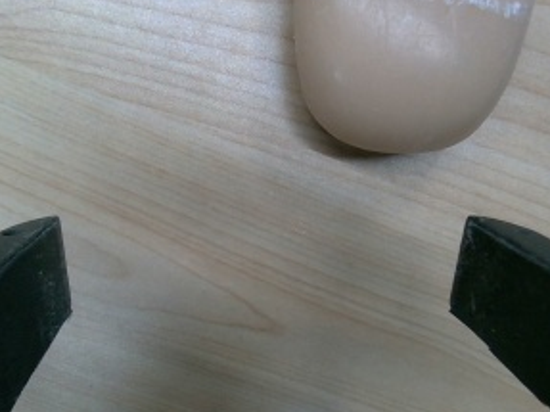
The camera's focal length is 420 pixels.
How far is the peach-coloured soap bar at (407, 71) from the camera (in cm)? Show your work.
Real span ≈ 5.1 cm
Edges: (297, 71), (512, 71)
Span in the image = 512 - 297 = 215 px
Distance from the camera = focal length · real span / span in the image = 420 · 5.1 / 215 = 10.0 cm
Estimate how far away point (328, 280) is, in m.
0.129
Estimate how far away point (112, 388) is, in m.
0.134
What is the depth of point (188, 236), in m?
0.126
